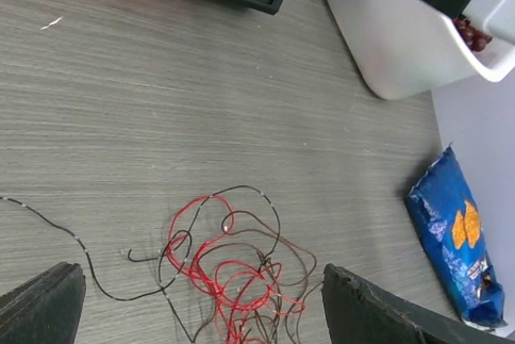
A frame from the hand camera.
Q1. Quick one: depth of the blue chip bag at pixel 441,205?
A1. Around 24.5 inches.

Q2. longest dimension the blue chip bag at pixel 441,205
A2. 10.5 inches end to end.

